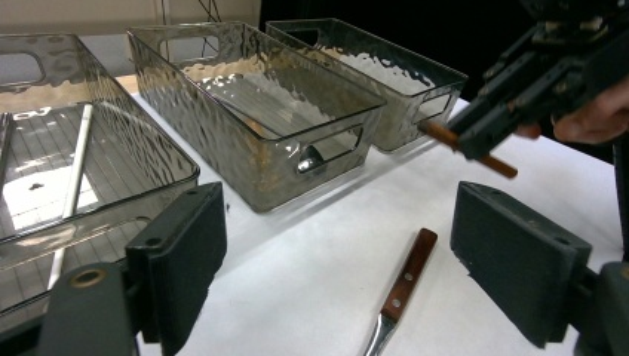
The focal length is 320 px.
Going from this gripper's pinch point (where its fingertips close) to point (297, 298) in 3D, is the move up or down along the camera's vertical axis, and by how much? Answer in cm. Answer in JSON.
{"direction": "down", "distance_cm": 7.6}

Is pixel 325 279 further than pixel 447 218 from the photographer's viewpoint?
No

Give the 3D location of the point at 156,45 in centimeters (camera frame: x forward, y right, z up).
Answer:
(38.4, -19.0, 16.0)

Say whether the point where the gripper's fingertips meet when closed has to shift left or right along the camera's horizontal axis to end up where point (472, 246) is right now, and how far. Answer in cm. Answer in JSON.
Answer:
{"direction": "right", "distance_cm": 3.4}

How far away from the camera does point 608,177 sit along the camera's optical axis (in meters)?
0.44

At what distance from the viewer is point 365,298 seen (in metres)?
0.23

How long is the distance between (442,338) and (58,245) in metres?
0.23

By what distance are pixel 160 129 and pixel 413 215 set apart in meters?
0.23

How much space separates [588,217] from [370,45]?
0.38 metres

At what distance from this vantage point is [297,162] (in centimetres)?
26.7

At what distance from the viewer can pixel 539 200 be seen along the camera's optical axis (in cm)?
36.7

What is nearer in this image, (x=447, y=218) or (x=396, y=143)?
(x=447, y=218)

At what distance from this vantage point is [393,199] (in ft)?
1.07

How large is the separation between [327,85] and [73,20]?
1.12m

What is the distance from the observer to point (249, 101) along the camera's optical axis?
0.43 m

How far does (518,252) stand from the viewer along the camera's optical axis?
0.07 metres

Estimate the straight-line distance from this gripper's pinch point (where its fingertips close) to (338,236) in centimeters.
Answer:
16.6

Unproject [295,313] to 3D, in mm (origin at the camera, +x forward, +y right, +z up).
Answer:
(214, -12, -90)

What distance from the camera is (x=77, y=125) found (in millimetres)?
326

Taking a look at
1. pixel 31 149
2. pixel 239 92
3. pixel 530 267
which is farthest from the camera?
pixel 239 92

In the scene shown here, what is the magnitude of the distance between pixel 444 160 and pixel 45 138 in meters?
0.43

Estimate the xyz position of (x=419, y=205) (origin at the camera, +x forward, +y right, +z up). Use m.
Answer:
(0.325, 0.106, -0.027)

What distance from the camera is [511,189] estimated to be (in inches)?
14.85

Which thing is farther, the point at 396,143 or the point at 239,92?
the point at 239,92

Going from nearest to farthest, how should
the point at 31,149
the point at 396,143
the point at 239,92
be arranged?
1. the point at 31,149
2. the point at 396,143
3. the point at 239,92

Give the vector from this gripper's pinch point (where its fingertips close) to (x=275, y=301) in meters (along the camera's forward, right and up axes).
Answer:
(0.105, -0.036, -0.076)

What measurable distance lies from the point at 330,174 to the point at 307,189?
29 mm
